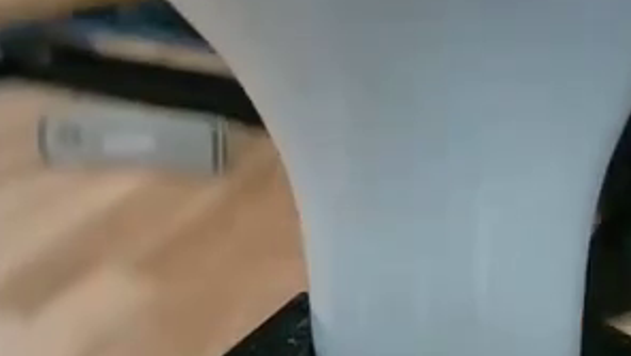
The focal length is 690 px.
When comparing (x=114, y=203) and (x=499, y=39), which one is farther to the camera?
(x=114, y=203)

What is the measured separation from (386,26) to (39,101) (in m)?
0.596

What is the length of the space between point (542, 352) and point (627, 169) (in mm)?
118

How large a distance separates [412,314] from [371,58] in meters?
0.028

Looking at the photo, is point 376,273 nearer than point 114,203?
Yes

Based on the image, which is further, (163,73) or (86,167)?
(163,73)

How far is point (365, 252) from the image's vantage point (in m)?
0.074

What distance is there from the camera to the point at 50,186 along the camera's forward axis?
0.463 metres

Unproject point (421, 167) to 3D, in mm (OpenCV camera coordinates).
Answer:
(11, -1, 69)

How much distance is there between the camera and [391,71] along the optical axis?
65mm

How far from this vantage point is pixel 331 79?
67mm

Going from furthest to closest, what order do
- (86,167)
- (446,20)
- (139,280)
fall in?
(86,167), (139,280), (446,20)

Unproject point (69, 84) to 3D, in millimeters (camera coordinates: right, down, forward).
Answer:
(-224, -85, 645)

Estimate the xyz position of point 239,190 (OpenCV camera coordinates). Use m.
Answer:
(-0.052, 0.009, 0.481)

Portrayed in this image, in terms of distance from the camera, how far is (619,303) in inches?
7.21

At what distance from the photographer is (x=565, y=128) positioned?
6.8cm

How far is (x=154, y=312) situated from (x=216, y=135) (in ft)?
0.567

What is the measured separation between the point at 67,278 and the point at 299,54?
0.334m

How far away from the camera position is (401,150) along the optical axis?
6.8cm

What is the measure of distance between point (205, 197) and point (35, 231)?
0.356 feet

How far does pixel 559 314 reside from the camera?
75 millimetres

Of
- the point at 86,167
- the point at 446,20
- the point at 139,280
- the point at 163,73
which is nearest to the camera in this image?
the point at 446,20

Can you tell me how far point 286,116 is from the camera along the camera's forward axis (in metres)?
0.074
